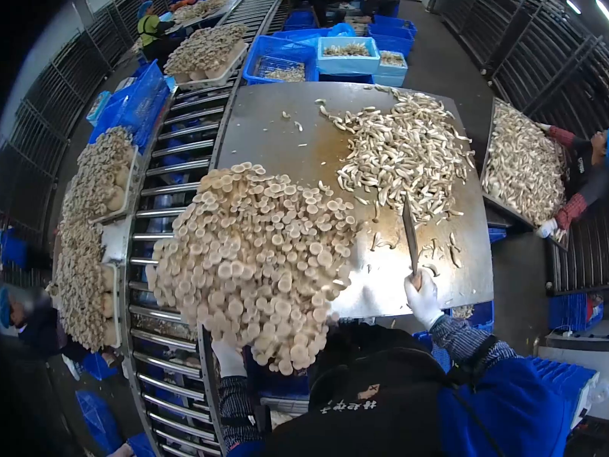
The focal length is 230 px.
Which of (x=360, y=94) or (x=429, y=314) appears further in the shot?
(x=360, y=94)

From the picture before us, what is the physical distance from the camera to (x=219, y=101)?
48.47 inches

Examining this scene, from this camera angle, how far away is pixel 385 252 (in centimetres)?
86.3

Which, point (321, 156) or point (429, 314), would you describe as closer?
point (429, 314)

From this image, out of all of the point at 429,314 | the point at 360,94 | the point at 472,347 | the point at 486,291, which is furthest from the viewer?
the point at 360,94

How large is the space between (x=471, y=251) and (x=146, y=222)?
1668 millimetres

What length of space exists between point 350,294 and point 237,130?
3.015 ft

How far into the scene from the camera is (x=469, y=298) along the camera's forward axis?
78.7 centimetres

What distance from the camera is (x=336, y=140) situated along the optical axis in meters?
1.00

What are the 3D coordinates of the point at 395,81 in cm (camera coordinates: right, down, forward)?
(87.5, -152.2, 190.4)

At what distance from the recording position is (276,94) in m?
1.09

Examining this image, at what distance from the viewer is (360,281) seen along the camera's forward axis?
2.815 ft

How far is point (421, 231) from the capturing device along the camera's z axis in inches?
34.17

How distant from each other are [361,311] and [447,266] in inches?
15.92

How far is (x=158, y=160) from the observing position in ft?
3.90

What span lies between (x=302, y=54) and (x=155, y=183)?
4.692 ft

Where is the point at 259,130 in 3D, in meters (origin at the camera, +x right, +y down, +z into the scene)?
(-0.228, -0.469, 1.041)

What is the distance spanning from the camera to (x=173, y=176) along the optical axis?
4.852ft

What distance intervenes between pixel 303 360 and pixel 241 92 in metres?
1.29

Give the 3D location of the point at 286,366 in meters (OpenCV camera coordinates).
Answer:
(-0.045, 0.278, 0.413)

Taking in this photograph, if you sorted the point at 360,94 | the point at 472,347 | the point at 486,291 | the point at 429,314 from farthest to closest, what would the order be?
the point at 360,94
the point at 486,291
the point at 429,314
the point at 472,347

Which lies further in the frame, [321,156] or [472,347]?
[321,156]

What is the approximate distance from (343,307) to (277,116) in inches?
36.09
